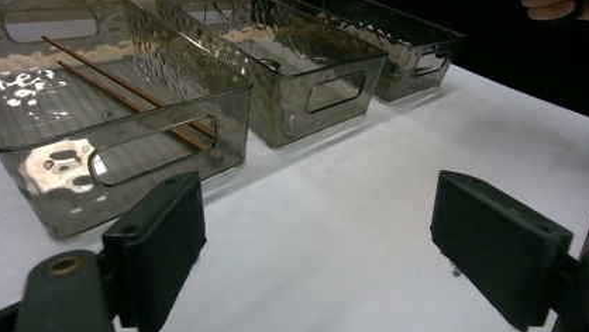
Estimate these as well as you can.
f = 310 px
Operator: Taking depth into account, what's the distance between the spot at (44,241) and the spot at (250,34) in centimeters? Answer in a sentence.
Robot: The actual distance between the spot at (44,241) and the spot at (250,34) is close to 41.8 cm.
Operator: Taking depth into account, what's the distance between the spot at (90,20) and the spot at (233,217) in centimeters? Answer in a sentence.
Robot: The actual distance between the spot at (90,20) and the spot at (233,217) is close to 30.7 cm.
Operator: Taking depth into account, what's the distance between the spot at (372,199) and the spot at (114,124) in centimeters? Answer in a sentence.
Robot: The actual distance between the spot at (372,199) and the spot at (114,124) is close to 20.0 cm.
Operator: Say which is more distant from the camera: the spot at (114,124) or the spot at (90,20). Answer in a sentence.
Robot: Comparing the spot at (90,20) and the spot at (114,124), the more distant object is the spot at (90,20).
